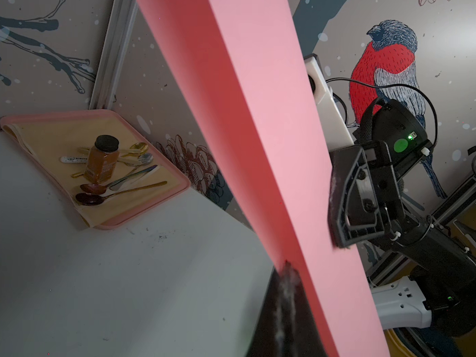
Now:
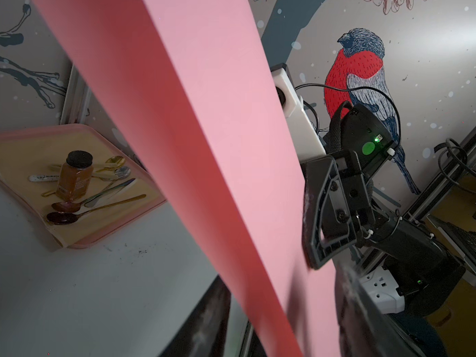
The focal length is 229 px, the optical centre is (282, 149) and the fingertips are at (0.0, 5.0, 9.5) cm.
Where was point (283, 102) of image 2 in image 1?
[313, 89]
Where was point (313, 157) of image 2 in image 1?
[341, 147]
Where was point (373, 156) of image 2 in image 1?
[405, 155]
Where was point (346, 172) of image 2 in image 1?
[375, 163]
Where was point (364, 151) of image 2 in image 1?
[395, 148]
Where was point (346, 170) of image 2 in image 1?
[375, 161]
